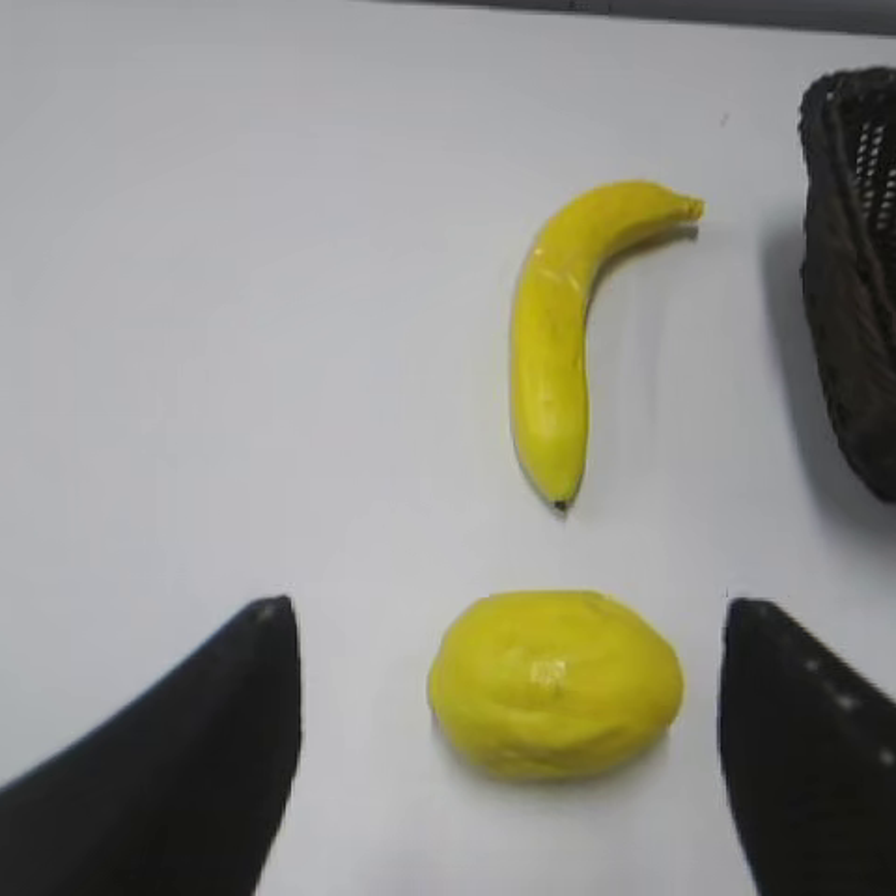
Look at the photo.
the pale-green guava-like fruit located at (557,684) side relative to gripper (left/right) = right
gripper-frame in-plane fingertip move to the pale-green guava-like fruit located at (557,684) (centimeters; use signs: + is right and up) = [+1.6, -10.0]
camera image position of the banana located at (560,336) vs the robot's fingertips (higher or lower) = higher
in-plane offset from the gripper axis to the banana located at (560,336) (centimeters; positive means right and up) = [+2.4, -2.8]
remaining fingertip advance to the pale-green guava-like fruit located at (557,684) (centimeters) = 13.3
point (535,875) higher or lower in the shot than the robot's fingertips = lower
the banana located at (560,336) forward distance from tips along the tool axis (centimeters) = 27.1
